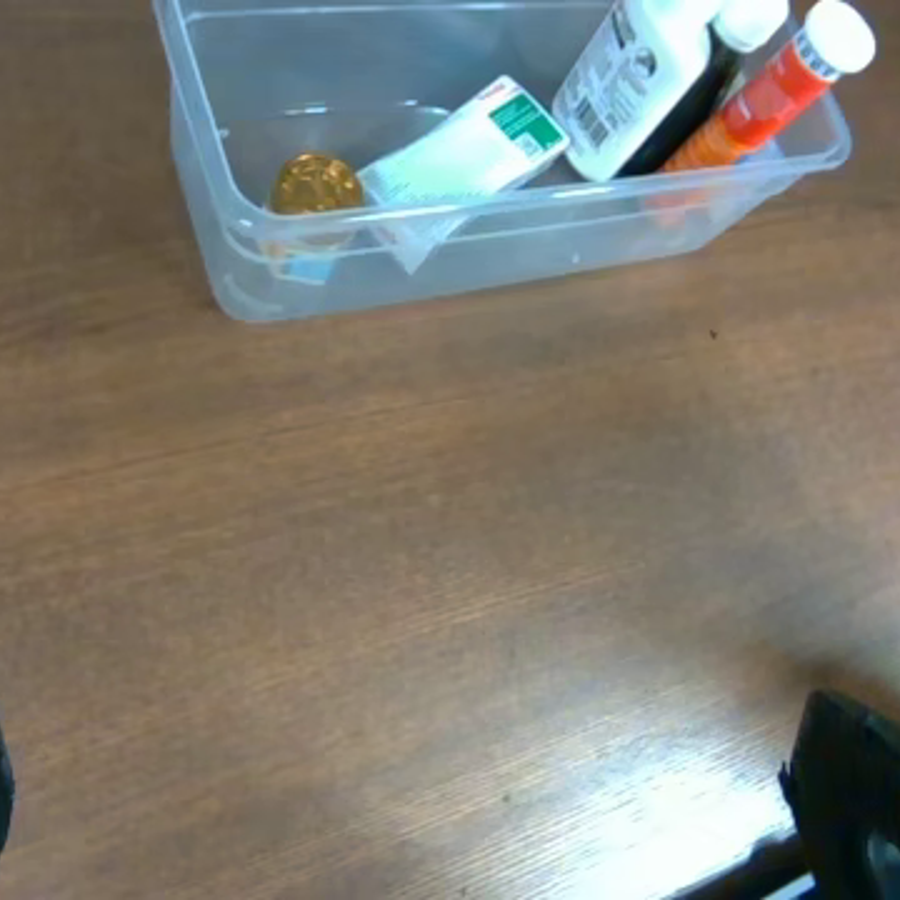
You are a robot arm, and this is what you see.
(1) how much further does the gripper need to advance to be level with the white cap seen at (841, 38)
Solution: Approx. 13 in
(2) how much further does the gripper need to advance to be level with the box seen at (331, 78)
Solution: Approx. 15 in
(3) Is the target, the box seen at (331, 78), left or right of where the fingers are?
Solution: Left
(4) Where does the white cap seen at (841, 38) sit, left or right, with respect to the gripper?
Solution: Right
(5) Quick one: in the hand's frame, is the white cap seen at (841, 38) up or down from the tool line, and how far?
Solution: Up 3 in
